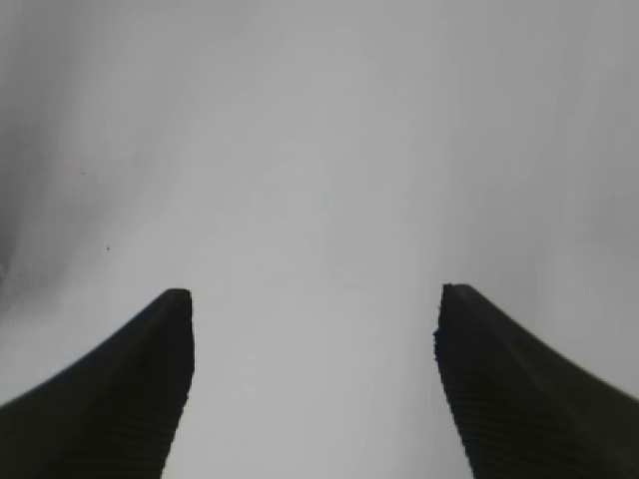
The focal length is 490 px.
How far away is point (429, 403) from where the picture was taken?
0.315 metres

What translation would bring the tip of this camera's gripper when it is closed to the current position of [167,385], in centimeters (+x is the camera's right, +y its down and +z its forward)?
(-3.1, 0.9, -1.9)

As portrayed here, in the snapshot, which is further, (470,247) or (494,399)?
(470,247)

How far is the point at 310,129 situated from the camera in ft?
1.098

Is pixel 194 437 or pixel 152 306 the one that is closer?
pixel 152 306

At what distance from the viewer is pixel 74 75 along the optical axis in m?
0.352

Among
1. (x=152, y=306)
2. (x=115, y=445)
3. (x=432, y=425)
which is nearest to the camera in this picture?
(x=115, y=445)

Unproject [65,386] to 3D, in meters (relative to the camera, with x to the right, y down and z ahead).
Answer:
(-0.040, 0.026, 0.078)

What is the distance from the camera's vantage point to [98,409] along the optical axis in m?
0.073

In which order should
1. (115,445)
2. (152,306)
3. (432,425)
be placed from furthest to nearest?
(432,425), (152,306), (115,445)

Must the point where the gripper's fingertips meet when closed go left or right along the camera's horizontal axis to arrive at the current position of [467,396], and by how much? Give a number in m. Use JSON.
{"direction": "right", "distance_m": 0.031}

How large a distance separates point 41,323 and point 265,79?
0.749 ft

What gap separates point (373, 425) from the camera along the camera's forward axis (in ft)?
1.040

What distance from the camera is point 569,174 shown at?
12.53 inches

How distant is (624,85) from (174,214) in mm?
309

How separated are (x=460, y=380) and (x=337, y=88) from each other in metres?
0.262

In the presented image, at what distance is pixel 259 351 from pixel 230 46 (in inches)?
8.31

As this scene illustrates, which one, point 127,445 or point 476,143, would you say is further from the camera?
point 476,143

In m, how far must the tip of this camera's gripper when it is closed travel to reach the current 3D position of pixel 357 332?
0.208

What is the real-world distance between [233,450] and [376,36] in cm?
29.3

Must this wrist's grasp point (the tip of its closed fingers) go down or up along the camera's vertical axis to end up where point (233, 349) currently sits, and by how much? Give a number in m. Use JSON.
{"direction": "down", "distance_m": 0.061}

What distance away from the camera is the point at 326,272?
12.85 inches

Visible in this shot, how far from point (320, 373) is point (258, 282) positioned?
0.238 ft

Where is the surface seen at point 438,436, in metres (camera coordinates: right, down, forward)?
(0.074, 0.137, 0.313)

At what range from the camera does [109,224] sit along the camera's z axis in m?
0.341

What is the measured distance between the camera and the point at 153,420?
0.096 m

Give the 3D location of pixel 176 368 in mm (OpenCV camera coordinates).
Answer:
(-32, 32, 107)
